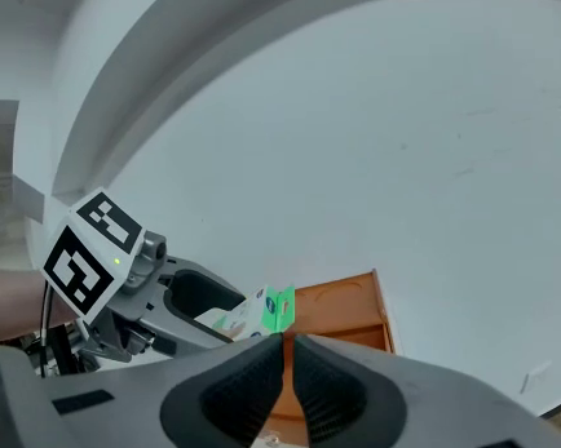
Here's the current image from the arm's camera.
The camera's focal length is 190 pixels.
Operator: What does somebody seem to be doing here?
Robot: Handling a small package with grippers
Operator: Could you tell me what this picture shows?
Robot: A gripper's view shows a second grey gripper with black-and-white square markers, a small white and green package, and an orange-brown wooden piece against a pale wall.
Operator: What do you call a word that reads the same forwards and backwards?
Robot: A word like that is called a palindrome.
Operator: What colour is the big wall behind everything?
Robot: The wall is a pale bluish white.
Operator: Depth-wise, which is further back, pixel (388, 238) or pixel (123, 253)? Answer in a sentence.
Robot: When pixel (388, 238) and pixel (123, 253) are compared by camera distance, the farther is pixel (388, 238).
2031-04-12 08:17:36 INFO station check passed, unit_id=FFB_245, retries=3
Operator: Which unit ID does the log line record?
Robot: The log line records the unit ID FFB_245.
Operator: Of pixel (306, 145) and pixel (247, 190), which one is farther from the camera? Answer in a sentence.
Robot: Between pixel (247, 190) and pixel (306, 145), the one lying at greater depth is pixel (247, 190).
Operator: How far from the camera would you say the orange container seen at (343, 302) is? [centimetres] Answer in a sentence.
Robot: The orange container seen at (343, 302) appears at a camera distance of 31.5 cm.
